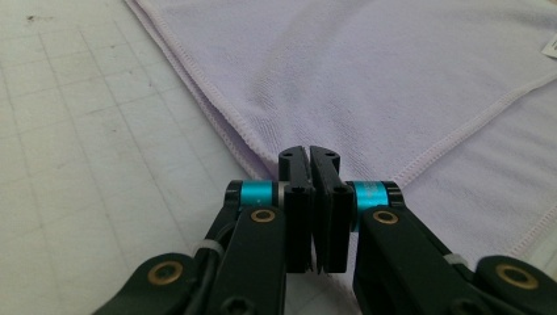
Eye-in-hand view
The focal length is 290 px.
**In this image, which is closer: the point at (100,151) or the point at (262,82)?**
It looks like the point at (100,151) is nearer.

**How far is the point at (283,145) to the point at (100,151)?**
Best guess: 7.8 cm.

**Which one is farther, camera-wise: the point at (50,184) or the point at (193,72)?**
My answer is the point at (193,72).

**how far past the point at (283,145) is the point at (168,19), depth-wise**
About 5.0 cm.

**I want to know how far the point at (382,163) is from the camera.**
It's 13.9 cm away.

